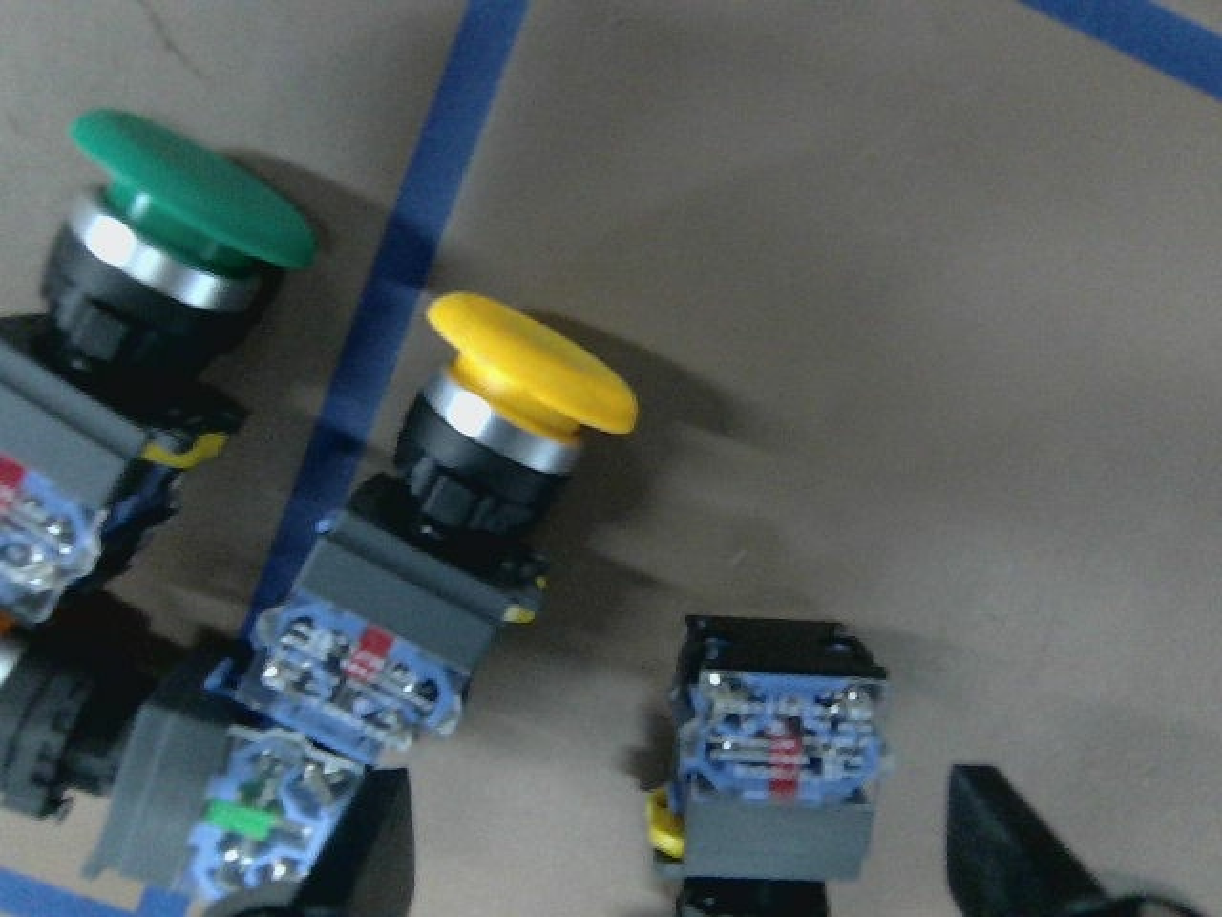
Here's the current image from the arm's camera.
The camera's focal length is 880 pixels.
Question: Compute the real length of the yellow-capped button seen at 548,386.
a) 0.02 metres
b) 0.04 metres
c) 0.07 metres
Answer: b

